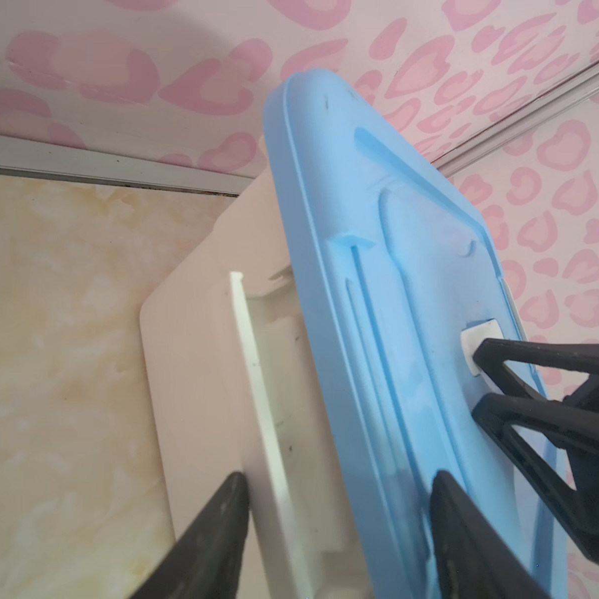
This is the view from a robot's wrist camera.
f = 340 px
Operator: in gripper-cam coordinates, is the lid at [397, 269] an up move or a down move?
Robot: up
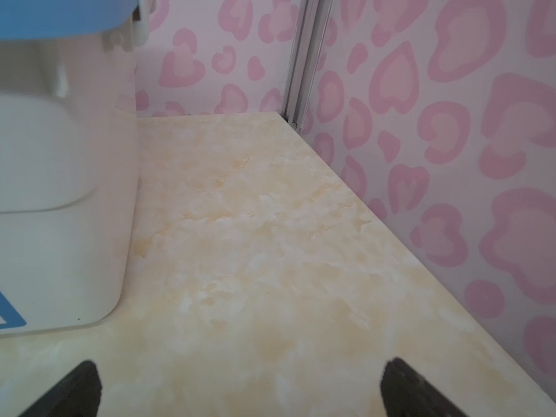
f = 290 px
Operator: in gripper-cam coordinates, is the white latch at [141, 26] an up move or a down move?
Robot: up
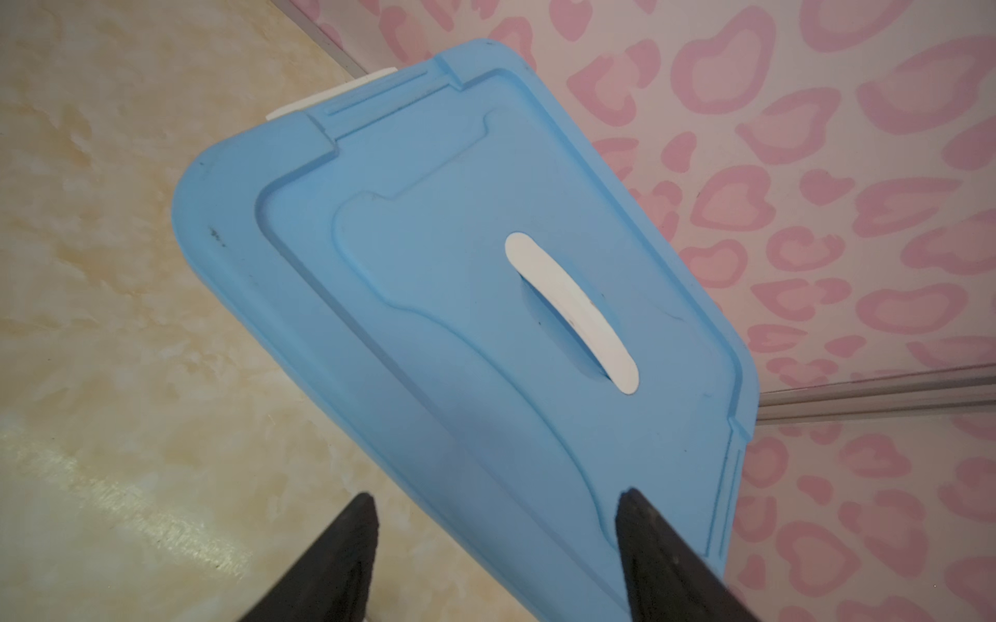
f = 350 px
Operator: in gripper-cam coordinates, is the white handle at [541, 270] an up move or a down move?
Robot: up
